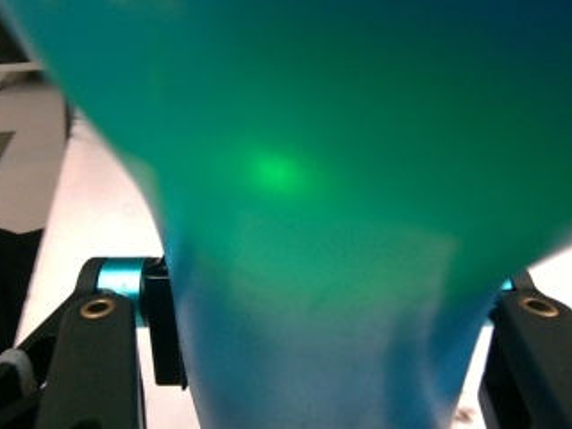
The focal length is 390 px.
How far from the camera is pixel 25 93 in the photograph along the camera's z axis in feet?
5.829

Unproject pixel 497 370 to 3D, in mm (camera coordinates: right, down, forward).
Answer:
(39, 29, 75)

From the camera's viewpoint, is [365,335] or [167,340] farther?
[167,340]

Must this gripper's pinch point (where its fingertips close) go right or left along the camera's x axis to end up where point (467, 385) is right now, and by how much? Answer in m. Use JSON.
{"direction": "right", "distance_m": 0.101}

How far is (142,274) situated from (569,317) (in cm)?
8.2

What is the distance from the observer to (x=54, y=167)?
4.490ft

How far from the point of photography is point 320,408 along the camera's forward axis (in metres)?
0.067

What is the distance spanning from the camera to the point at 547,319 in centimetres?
7.2

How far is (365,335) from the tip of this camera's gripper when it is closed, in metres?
0.056

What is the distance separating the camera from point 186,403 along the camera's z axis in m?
0.205

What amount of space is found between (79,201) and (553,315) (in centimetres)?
32.6

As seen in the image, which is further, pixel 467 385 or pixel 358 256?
pixel 467 385

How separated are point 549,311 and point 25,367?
95 millimetres

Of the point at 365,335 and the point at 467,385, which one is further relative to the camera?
the point at 467,385

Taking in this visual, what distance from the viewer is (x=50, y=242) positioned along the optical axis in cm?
27.8

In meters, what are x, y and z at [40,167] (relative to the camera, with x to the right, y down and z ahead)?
(-0.917, -0.177, 1.367)

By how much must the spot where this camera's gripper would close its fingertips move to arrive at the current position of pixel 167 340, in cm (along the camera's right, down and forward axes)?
(-2.6, 2.2, -2.7)

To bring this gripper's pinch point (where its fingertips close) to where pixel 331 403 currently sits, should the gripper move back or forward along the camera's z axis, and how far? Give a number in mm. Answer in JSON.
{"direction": "back", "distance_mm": 46}

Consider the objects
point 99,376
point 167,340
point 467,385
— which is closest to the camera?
point 99,376

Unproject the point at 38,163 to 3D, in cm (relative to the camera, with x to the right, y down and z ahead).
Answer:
(-93.6, -19.3, 138.5)

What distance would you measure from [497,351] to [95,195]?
317 millimetres

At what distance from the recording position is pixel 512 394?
7.2 centimetres

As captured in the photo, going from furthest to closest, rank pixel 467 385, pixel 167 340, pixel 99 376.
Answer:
pixel 467 385
pixel 167 340
pixel 99 376

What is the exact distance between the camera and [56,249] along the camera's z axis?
0.896 ft

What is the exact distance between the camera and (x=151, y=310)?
83 millimetres

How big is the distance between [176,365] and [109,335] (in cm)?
3.1

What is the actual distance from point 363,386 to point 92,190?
31.7cm
